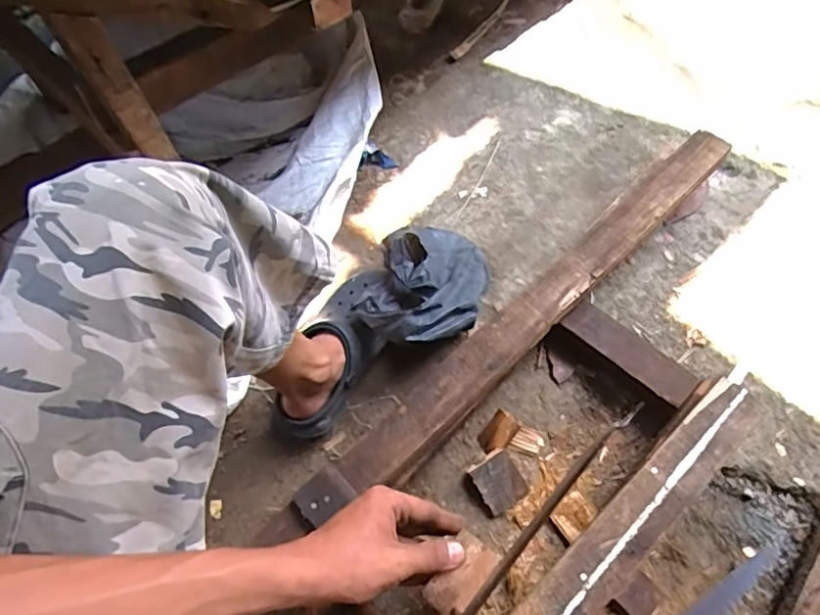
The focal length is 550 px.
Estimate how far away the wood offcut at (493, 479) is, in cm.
75.7
